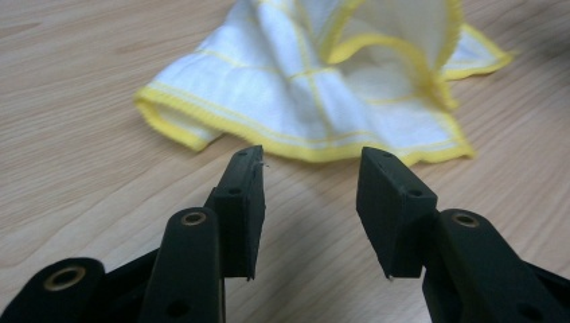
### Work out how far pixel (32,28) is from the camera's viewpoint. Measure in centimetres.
18.9 centimetres

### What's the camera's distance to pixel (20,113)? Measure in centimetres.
15.1 centimetres

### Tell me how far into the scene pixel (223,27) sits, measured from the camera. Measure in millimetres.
171 millimetres

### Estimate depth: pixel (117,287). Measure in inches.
2.4 inches

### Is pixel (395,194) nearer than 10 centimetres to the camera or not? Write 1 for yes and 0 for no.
1

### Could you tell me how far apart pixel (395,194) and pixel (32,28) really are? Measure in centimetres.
24.3 centimetres

